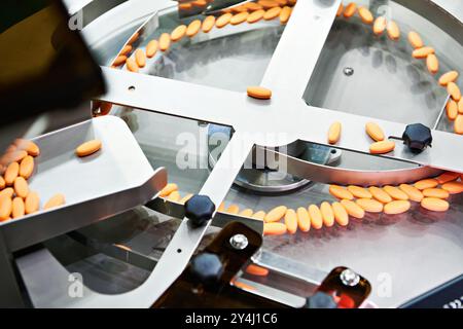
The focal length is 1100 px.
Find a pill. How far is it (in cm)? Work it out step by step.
Position in the image: (397, 207)
Edges: (384, 210), (411, 205)
Apparent size = sqrt((411 - 384)**2 + (210 - 205)**2) = 27 px
Real size ~ 1.8 cm
Distance from the camera = focal length * real size / apparent size = 1100 * 1.8 / 27 = 73.3 cm
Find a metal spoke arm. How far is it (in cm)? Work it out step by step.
Position in the image: (181, 235)
Edges: (119, 307), (251, 143)
Apparent size = sqrt((251 - 119)**2 + (307 - 143)**2) = 211 px
Real size ~ 13.1 cm
Distance from the camera = focal length * real size / apparent size = 1100 * 13.1 / 211 = 68.3 cm
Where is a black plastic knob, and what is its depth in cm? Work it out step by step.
Position in the image: (207, 268)
Edges: (190, 264), (222, 272)
Apparent size = sqrt((222 - 190)**2 + (272 - 264)**2) = 33 px
Real size ~ 2.0 cm
Distance from the camera = focal length * real size / apparent size = 1100 * 2.0 / 33 = 66.7 cm
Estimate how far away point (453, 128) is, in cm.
78.1
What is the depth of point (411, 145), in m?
0.738
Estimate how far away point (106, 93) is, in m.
0.783
